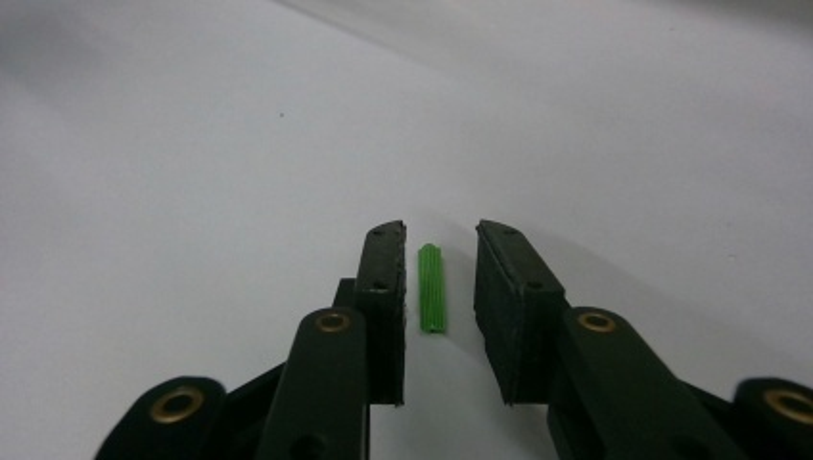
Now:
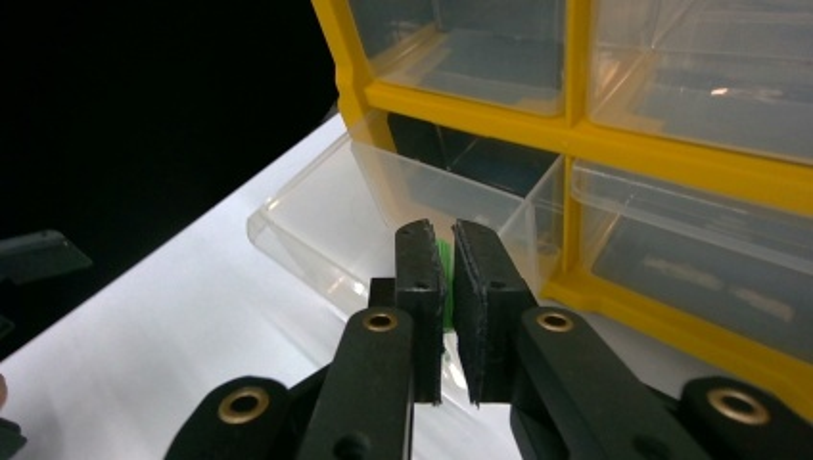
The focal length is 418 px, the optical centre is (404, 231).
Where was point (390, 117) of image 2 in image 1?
out of view
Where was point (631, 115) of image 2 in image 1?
out of view
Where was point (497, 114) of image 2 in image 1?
out of view
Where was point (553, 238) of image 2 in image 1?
out of view
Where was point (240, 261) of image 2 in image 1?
out of view
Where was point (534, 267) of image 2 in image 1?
out of view
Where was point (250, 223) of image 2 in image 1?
out of view
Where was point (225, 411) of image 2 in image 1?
on the gripper
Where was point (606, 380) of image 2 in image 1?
on the gripper
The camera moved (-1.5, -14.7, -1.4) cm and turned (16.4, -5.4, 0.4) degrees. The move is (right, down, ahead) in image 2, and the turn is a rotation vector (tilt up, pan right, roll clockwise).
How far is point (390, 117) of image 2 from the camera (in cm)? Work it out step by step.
In image 1: out of view, so can't triangulate
Depth ≈ 25.2 cm
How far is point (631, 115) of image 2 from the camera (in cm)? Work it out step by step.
In image 1: out of view, so can't triangulate
Depth ≈ 14.6 cm
